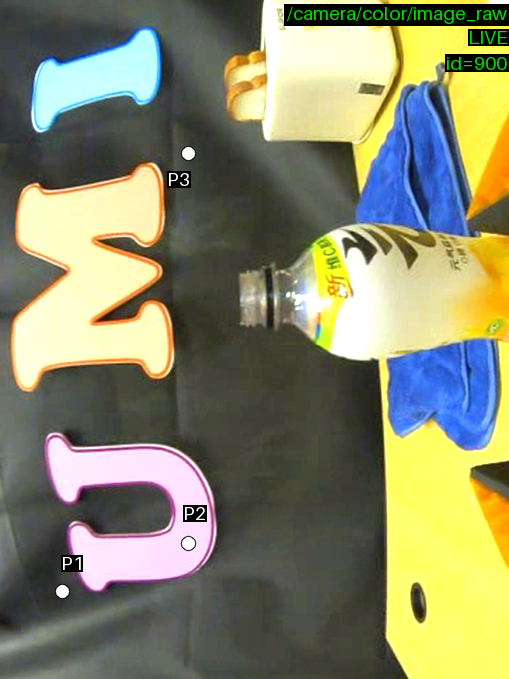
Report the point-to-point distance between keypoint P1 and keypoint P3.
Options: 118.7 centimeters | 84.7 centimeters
84.7 centimeters
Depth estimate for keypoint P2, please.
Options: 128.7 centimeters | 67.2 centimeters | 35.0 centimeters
67.2 centimeters
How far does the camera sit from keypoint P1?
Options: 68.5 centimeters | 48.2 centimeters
68.5 centimeters
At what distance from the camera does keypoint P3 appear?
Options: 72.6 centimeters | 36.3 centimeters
72.6 centimeters
